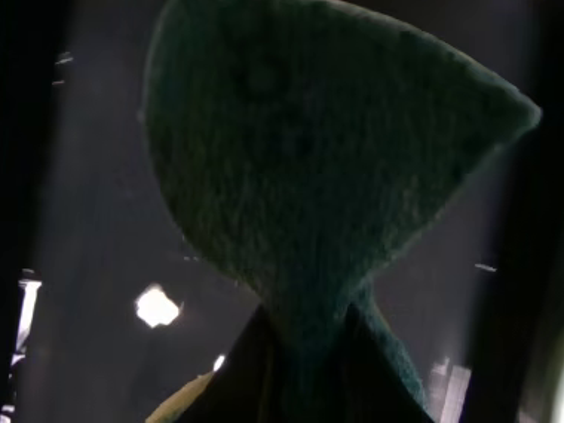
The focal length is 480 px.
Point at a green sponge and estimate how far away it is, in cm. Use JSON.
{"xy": [319, 143], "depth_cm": 7.5}
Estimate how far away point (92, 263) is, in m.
0.179
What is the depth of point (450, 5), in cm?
18.4
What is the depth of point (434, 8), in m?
0.184
